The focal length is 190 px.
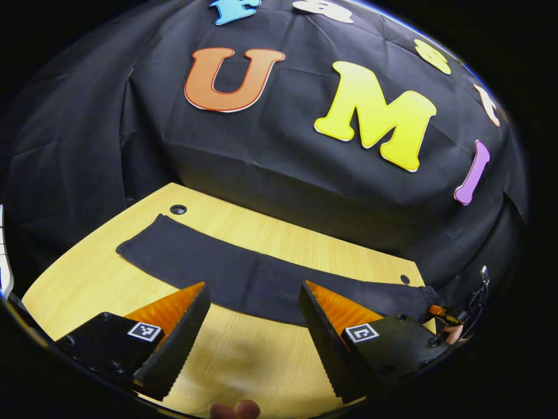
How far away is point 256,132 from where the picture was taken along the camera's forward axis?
0.488 metres

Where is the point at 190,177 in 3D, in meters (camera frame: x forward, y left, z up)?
(0.610, 0.319, 0.133)

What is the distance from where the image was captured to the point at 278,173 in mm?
536

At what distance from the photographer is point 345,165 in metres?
0.492

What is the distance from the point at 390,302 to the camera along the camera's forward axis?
0.412m

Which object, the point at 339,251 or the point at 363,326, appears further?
the point at 339,251

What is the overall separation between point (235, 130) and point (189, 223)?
0.336 meters

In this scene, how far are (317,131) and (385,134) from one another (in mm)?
201

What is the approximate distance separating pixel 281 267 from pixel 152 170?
2.151 feet

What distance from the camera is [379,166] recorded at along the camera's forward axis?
47.7 centimetres

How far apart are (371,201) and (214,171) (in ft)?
1.677

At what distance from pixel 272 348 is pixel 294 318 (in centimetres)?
8.9

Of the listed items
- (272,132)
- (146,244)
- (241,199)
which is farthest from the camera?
(241,199)

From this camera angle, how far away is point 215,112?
1.529 ft

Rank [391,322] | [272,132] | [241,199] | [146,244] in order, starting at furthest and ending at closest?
[241,199] → [272,132] → [146,244] → [391,322]

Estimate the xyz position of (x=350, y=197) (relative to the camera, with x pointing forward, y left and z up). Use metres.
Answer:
(0.542, -0.222, 0.042)

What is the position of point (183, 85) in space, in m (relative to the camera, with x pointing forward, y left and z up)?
(0.420, 0.298, 0.470)

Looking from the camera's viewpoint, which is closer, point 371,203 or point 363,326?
point 363,326

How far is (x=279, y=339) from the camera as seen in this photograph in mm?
270

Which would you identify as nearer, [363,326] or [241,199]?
[363,326]

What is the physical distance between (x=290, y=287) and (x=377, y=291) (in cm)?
27.8

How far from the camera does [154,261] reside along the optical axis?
1.049 feet

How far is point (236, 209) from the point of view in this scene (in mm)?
627
